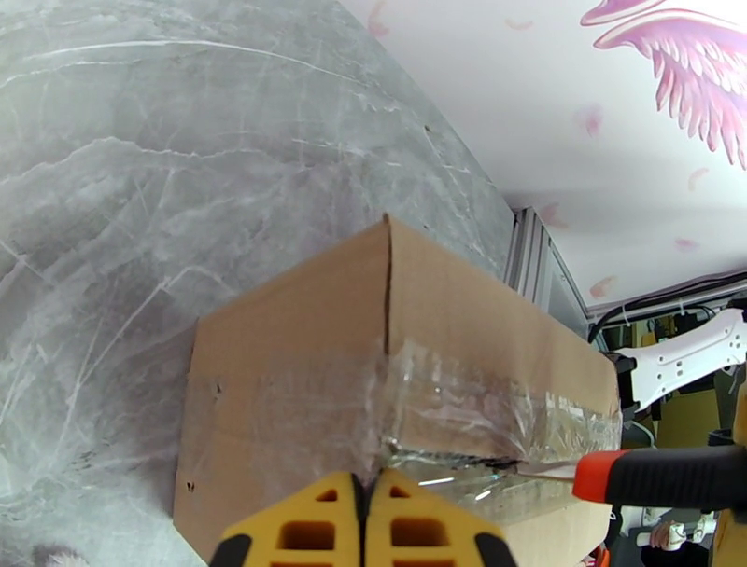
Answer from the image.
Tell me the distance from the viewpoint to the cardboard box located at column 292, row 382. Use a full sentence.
The z-distance from the camera to the cardboard box located at column 292, row 382 is 11.6 centimetres.
